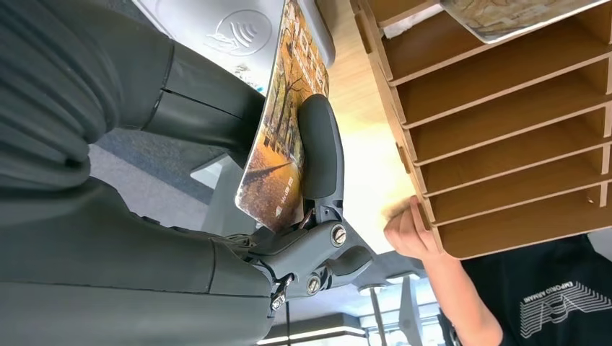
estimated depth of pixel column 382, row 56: 153 millimeters.
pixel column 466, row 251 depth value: 215 millimeters.
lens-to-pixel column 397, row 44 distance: 175 millimeters.
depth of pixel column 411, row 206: 428 millimeters.
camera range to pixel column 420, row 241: 427 millimeters.
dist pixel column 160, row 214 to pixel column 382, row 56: 2257 millimeters.
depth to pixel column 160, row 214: 2134 millimeters.
